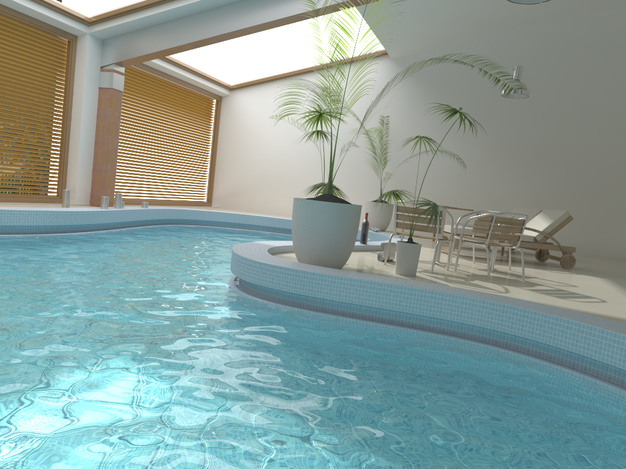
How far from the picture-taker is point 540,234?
806 cm

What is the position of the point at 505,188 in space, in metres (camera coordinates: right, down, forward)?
(4.43, -1.06, 12.46)

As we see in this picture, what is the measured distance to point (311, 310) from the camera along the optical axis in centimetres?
446

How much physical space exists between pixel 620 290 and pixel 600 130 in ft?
22.7

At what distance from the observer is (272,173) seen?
47.0ft

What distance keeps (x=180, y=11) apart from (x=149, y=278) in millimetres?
5865

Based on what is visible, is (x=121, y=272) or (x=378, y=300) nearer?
(x=378, y=300)

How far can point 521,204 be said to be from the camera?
487 inches

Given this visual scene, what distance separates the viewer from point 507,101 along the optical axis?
12.4 meters

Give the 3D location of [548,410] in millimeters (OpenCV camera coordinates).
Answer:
(1207, 903, 2784)

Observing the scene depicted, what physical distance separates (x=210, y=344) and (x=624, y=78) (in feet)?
38.7

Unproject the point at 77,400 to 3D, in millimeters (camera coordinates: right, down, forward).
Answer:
(-990, 697, 2278)

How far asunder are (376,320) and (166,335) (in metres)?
1.74

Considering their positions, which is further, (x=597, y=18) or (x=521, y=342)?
(x=597, y=18)

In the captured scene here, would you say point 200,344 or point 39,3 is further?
point 39,3

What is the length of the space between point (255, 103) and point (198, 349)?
12.0 meters

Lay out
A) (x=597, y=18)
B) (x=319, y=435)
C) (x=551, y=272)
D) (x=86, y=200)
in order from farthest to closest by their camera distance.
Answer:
(x=597, y=18)
(x=86, y=200)
(x=551, y=272)
(x=319, y=435)

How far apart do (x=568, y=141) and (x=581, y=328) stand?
9757mm

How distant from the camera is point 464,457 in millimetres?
2147

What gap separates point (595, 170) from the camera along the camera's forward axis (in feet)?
38.9

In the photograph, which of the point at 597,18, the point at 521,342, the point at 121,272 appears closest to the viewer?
the point at 521,342

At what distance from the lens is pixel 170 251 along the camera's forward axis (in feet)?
23.3

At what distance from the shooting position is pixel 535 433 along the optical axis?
8.07ft
